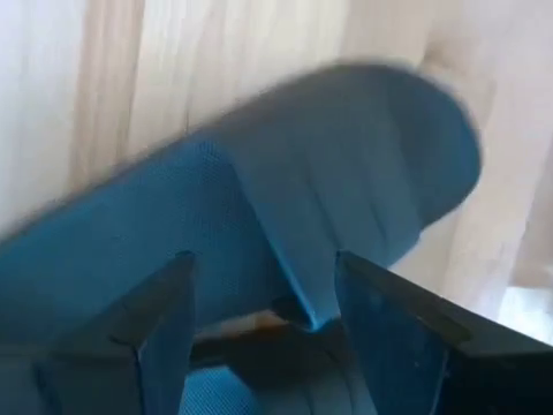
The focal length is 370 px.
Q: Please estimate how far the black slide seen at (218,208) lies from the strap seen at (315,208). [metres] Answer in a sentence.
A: The black slide seen at (218,208) and the strap seen at (315,208) sit about 0.044m from each other.
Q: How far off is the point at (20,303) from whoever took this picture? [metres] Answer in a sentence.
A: Relative to the camera, the point at (20,303) sits at a depth of 0.152m.
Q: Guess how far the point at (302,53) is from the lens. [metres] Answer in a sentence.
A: Measured from the camera, the point at (302,53) is 0.184m away.
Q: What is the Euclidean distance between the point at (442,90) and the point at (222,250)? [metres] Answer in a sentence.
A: A straight line from the point at (442,90) to the point at (222,250) would be 0.124m long.
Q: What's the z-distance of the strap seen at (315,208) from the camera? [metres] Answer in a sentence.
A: In camera coordinates, the strap seen at (315,208) has a depth of 0.137m.
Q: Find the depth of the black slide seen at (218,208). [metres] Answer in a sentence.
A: The black slide seen at (218,208) is at a depth of 0.158m.
